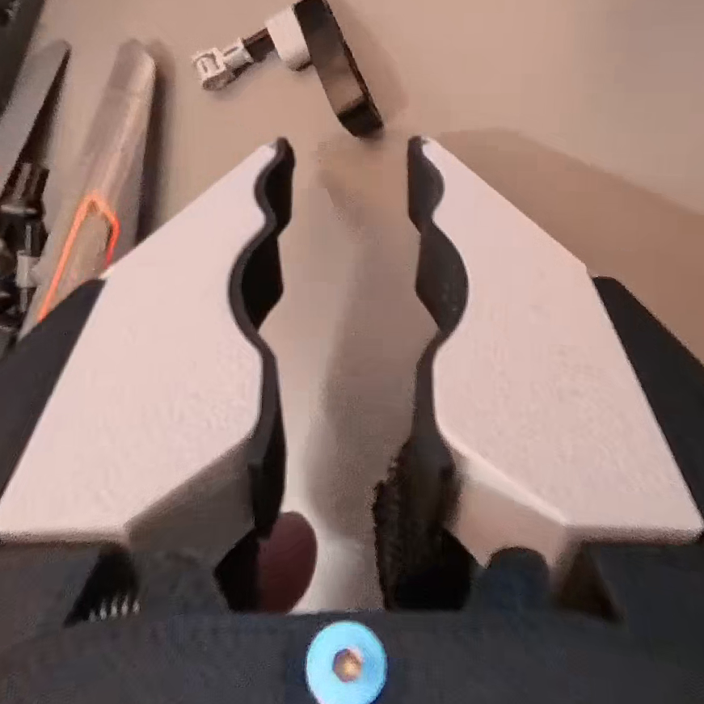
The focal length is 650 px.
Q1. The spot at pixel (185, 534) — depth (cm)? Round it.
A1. 7 cm

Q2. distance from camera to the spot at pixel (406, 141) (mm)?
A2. 150 mm

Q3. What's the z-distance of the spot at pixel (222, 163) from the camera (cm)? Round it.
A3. 17 cm

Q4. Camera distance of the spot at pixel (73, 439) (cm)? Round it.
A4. 7 cm

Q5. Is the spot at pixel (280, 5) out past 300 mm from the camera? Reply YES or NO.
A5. NO

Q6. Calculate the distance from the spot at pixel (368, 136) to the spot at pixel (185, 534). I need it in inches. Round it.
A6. 4 in

